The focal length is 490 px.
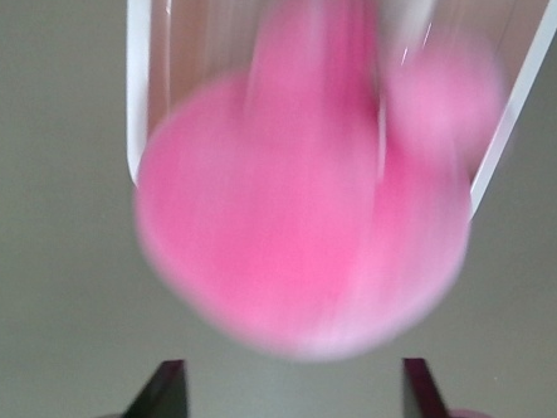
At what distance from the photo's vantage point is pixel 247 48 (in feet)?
1.35

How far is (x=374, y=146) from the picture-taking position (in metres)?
0.25

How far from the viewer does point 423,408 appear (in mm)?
120

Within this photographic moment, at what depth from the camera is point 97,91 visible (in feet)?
1.43

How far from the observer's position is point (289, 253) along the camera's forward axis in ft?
0.78

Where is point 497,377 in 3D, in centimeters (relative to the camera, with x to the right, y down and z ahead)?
(29.9, 23.0, 64.1)

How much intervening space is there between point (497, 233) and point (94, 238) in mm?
428

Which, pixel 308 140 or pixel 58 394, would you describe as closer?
pixel 308 140

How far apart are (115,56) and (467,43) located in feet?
0.98

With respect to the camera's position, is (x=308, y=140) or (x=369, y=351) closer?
(x=308, y=140)

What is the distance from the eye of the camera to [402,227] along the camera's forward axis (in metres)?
0.24

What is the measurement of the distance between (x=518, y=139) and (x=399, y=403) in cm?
41.0

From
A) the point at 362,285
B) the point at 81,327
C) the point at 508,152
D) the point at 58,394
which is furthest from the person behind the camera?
the point at 58,394

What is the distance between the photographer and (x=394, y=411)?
681mm

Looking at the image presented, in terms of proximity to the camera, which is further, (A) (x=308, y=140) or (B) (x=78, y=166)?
(B) (x=78, y=166)

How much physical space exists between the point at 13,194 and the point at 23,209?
0.02 metres

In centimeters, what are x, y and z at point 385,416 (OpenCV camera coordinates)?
(15.3, 29.6, 68.7)

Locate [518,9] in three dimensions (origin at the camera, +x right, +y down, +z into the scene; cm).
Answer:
(19.9, -16.6, 38.2)

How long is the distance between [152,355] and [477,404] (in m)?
0.45

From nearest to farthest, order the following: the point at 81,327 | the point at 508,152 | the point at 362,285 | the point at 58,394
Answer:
the point at 362,285, the point at 508,152, the point at 81,327, the point at 58,394

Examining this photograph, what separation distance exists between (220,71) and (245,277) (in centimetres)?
24.0

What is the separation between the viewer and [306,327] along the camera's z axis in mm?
241

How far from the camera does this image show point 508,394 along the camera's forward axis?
26.11 inches
